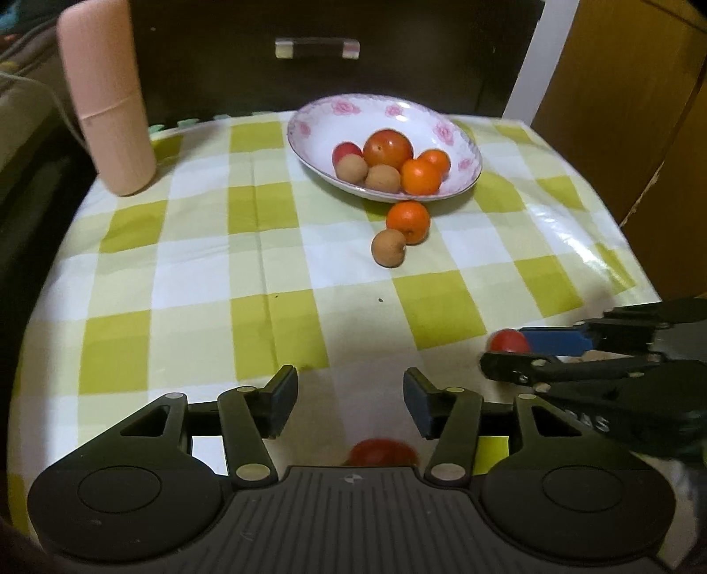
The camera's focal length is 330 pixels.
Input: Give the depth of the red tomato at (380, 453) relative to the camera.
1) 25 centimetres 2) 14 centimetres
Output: 2
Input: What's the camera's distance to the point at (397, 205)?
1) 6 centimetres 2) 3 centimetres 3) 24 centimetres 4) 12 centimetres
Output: 3
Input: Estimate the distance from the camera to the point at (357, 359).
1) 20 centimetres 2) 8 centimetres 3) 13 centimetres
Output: 1
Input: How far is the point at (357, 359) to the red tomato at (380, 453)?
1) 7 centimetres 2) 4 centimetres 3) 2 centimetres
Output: 1
